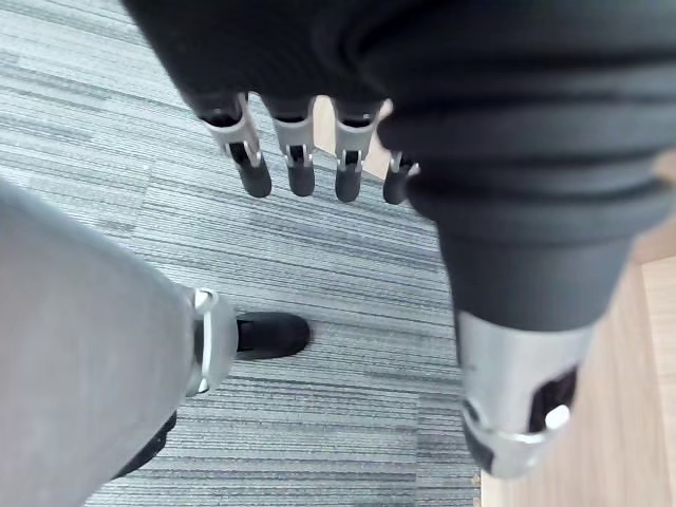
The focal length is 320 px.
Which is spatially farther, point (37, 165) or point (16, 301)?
point (37, 165)

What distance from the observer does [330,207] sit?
553 mm

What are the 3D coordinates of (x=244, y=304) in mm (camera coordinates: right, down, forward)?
(-152, 64, 475)

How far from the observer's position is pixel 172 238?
0.471 meters

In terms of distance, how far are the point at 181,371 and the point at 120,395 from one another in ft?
0.194

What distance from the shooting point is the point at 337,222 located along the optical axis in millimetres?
550

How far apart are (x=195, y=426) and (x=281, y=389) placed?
11.7 centimetres

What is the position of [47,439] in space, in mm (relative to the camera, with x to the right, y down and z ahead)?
(-83, 49, 87)

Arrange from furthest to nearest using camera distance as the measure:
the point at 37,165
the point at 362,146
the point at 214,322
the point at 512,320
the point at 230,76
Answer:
the point at 37,165, the point at 214,322, the point at 362,146, the point at 230,76, the point at 512,320

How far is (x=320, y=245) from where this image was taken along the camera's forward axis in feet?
1.744

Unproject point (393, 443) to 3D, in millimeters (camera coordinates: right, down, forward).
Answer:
(72, 279, 489)

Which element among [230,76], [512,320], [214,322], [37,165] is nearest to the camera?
[512,320]

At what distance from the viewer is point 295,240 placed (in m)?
0.521

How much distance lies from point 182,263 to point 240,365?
171mm

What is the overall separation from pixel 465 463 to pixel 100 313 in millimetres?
580

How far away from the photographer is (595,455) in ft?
1.634

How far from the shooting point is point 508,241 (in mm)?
45

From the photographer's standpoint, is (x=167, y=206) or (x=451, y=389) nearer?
(x=167, y=206)

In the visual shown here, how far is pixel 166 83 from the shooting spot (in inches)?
20.82

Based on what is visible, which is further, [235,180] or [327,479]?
[235,180]

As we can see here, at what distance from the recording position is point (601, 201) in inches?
1.58

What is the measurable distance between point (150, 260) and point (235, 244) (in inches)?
4.58

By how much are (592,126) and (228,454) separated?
20.12 inches
